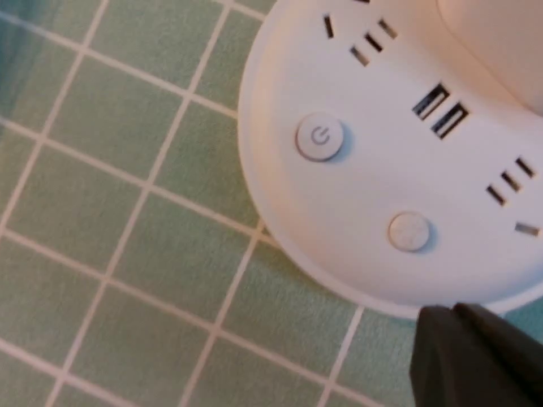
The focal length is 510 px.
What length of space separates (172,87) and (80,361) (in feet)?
0.37

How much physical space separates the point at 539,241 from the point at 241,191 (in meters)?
0.10

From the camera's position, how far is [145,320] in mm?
196

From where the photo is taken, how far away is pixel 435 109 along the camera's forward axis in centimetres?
17.0

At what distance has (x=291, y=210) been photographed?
0.557ft

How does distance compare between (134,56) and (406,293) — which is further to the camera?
(134,56)

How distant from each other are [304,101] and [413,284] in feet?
0.23

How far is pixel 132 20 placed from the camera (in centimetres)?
20.5

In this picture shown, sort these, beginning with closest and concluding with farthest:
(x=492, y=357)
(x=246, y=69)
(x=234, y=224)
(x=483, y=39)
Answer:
(x=492, y=357) → (x=483, y=39) → (x=246, y=69) → (x=234, y=224)

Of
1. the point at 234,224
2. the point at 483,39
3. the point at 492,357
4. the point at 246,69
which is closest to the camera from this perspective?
the point at 492,357

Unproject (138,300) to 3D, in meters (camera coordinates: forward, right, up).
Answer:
(0.197, -0.051, -0.038)

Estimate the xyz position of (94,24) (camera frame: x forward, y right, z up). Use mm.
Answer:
(205, -71, 72)

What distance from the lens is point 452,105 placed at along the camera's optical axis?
169mm

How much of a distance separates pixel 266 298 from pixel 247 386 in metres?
0.03

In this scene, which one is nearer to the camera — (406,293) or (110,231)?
(406,293)

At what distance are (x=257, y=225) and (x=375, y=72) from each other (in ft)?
0.23

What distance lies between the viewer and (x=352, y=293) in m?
0.17

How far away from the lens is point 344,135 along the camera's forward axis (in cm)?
16.9

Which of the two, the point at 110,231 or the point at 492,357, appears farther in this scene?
the point at 110,231

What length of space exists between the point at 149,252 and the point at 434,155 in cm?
11.0

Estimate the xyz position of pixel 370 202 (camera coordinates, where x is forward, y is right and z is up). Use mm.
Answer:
(168, 32, 0)

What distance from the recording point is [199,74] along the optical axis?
7.98 inches

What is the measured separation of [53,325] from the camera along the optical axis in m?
0.20
